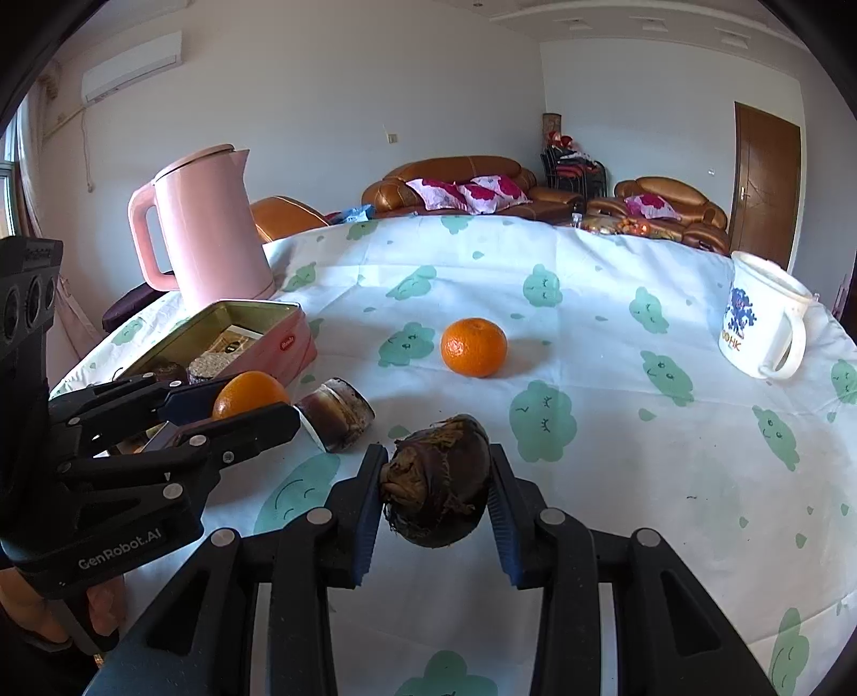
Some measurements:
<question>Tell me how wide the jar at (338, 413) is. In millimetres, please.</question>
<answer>36 millimetres.</answer>
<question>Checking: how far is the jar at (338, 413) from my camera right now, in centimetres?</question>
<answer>18 centimetres.</answer>
